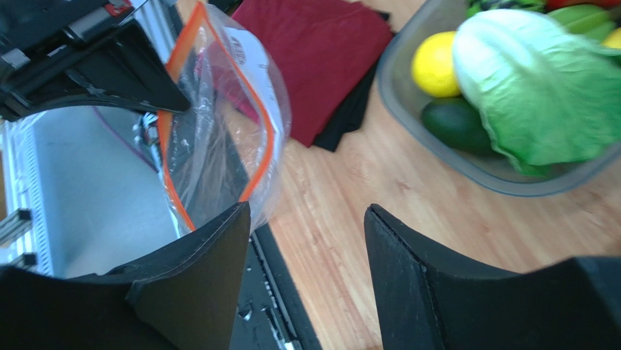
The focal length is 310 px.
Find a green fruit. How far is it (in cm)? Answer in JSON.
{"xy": [449, 117], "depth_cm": 36.4}
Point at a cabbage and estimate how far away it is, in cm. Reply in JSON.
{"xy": [537, 74], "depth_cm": 27.4}
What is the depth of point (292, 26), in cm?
49.0
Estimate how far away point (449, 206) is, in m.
0.396
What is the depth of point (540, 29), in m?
0.280
